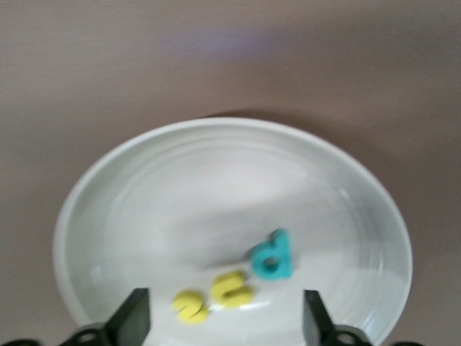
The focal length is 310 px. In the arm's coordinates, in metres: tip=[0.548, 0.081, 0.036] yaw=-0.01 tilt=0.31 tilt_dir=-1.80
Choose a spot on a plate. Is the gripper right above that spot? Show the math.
Plate: at (167, 215)
Going straight down, the gripper lands at: (235, 259)
Error right in the picture: about -0.039 m
Error up in the picture: about 0.032 m
Picture right, in the arm's axes = (cos(yaw), sin(yaw)) = (cos(-0.01), sin(-0.01)) = (1.000, -0.010)
Picture up, in the arm's axes = (-sin(yaw), cos(yaw)) = (0.010, 1.000)
Move = error right * picture right + error up * picture up = -0.039 * (1.000, -0.010) + 0.032 * (0.010, 1.000) = (-0.039, 0.032) m
Target = tip + move = (0.548, 0.081) + (-0.039, 0.032) = (0.509, 0.113) m
Distance to move = sqrt((-0.039)^2 + 0.032^2) = 0.050 m
Lined up (within 0.02 m)? 0.050 >= 0.02, so no
